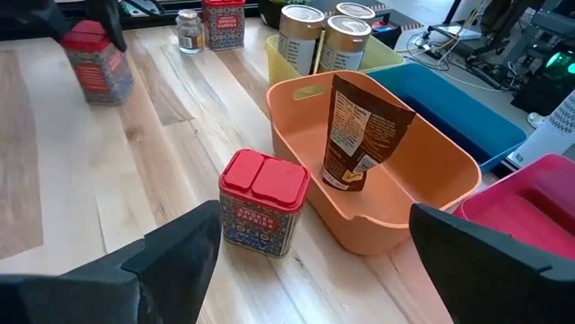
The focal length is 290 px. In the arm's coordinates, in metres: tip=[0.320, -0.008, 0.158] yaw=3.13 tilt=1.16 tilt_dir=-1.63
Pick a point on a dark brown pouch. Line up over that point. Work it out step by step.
Dark brown pouch: pixel (359, 130)
Going straight down, the gripper lands: below the image
Error right in the image: about 0.061 m
Error up in the image: about 0.154 m
Image right, in the arm's axes = (cos(yaw), sin(yaw)) = (cos(3.13), sin(3.13)) = (-1.000, 0.012)
Image up, in the arm's axes = (-sin(yaw), cos(yaw)) = (-0.012, -1.000)
Move = error right * image right + error up * image up = 0.061 * (-1.000, 0.012) + 0.154 * (-0.012, -1.000) = (-0.063, -0.153) m
New position = tip + move = (0.320, -0.008) + (-0.063, -0.153) = (0.257, -0.161) m
Length of the move = sqrt((-0.063)^2 + (-0.153)^2) = 0.165 m
Lined up to begin with (within 0.02 m)? 0.165 >= 0.02, so no
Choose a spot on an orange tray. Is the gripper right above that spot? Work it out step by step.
Orange tray: pixel (449, 181)
Going straight down, the gripper lands: below the image
Error right in the image: about 0.160 m
Error up in the image: about 0.134 m
Image right, in the arm's axes = (cos(yaw), sin(yaw)) = (cos(3.13), sin(3.13)) = (-1.000, 0.012)
Image up, in the arm's axes = (-sin(yaw), cos(yaw)) = (-0.012, -1.000)
Move = error right * image right + error up * image up = 0.160 * (-1.000, 0.012) + 0.134 * (-0.012, -1.000) = (-0.162, -0.132) m
New position = tip + move = (0.320, -0.008) + (-0.162, -0.132) = (0.158, -0.140) m
Length of the move = sqrt((-0.162)^2 + (-0.132)^2) = 0.209 m
Lined up (within 0.02 m)? 0.209 >= 0.02, so no
